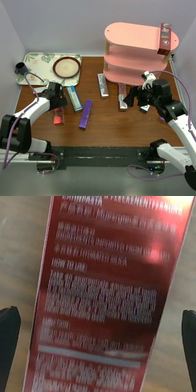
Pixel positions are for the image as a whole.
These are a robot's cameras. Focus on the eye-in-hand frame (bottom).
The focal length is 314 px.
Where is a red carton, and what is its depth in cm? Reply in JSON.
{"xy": [116, 271], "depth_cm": 13.1}
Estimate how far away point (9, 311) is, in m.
0.138
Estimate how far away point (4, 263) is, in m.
0.171
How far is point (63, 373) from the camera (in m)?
0.145
